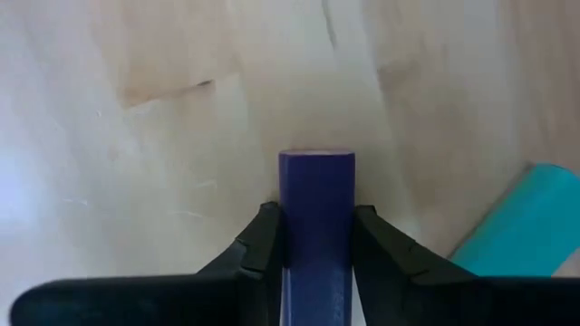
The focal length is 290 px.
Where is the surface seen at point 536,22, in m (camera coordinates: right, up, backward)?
(0.076, 0.044, -0.090)

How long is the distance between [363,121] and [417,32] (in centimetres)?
3.2

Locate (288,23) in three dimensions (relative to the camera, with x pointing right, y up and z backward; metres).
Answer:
(-0.001, 0.044, -0.090)

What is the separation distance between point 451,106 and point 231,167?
0.07 m

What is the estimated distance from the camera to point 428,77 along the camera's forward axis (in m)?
0.09

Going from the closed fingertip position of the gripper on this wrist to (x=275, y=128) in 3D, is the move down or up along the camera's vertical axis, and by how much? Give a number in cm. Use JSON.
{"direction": "up", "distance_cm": 3.1}

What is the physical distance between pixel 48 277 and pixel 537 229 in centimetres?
17.0

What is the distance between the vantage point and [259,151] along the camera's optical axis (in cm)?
9.6

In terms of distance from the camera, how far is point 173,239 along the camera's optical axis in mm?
101

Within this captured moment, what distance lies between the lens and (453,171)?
0.10 m

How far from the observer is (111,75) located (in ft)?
0.30

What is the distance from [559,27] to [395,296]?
9.7 centimetres

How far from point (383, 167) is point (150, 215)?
0.264 ft

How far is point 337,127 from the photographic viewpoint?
95mm

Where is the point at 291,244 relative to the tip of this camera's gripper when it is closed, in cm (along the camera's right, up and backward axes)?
(-1.1, -0.6, 1.7)

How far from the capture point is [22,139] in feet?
0.31

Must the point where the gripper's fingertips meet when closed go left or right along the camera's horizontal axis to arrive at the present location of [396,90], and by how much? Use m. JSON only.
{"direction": "right", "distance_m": 0.023}

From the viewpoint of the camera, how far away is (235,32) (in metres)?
0.09

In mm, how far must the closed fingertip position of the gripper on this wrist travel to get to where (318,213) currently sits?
19

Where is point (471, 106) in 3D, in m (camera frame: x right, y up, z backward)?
(0.058, 0.019, -0.094)

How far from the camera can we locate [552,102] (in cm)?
9.4

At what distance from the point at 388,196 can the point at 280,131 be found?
42 millimetres
